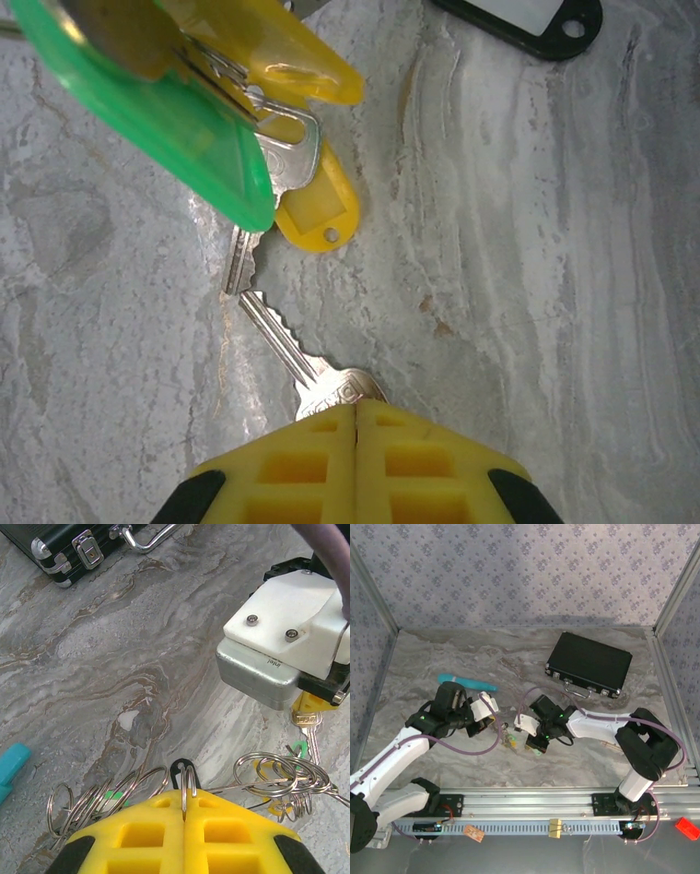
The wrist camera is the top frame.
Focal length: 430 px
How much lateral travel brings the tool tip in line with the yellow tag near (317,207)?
10 millimeters left

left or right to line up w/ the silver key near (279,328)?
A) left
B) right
A

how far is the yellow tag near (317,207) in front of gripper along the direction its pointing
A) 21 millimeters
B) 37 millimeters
B

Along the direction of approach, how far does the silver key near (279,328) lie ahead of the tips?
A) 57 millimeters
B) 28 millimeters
B

